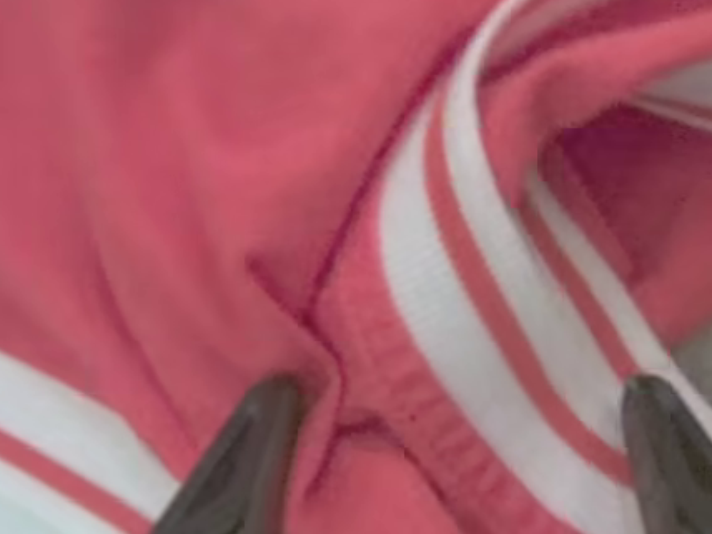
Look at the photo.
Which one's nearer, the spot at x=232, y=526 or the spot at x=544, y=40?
the spot at x=232, y=526

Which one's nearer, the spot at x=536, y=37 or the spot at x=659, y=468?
the spot at x=659, y=468

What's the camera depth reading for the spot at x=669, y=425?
approximately 9.0 cm

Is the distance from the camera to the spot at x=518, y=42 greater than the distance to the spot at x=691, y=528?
yes

